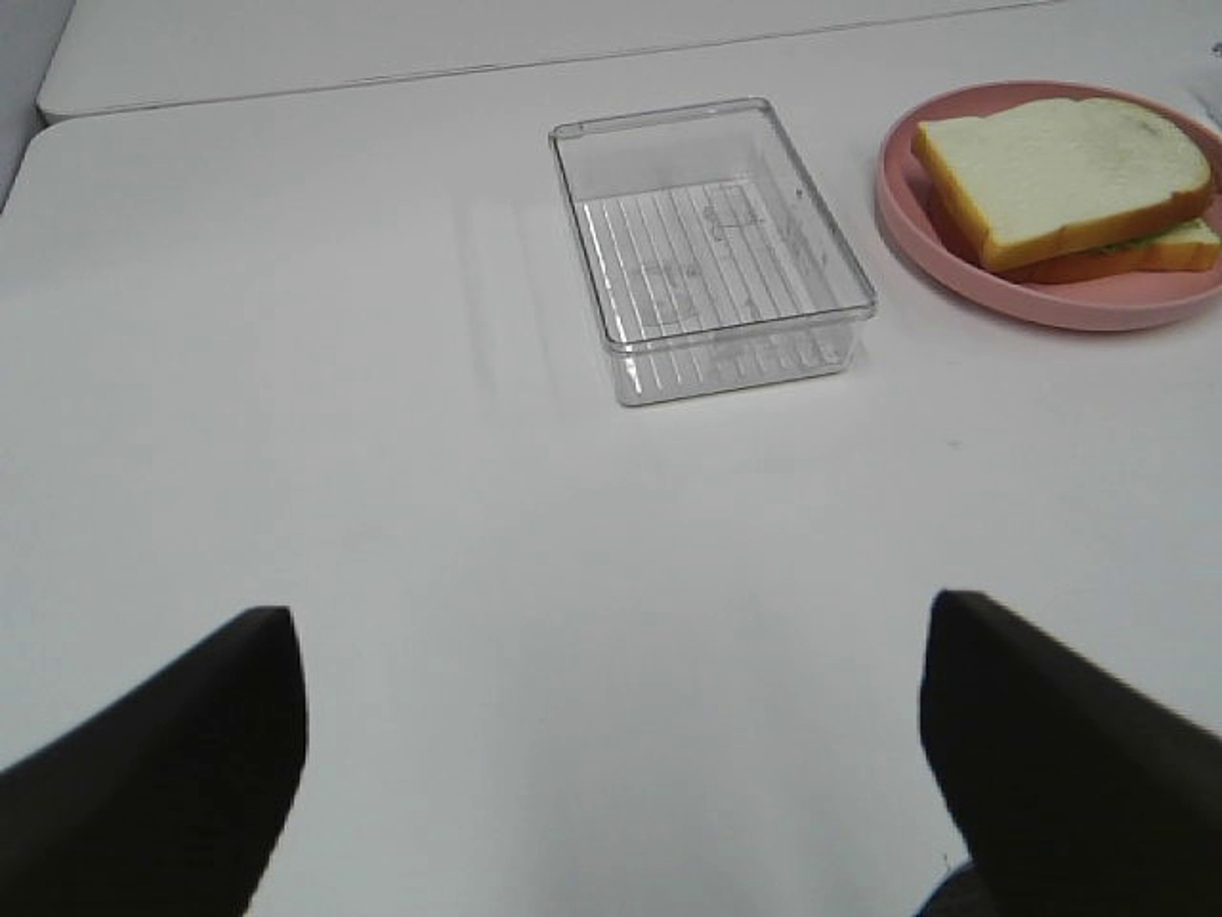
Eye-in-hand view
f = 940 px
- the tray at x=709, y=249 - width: 14.0 cm
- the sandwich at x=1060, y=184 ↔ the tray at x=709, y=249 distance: 18.9 cm
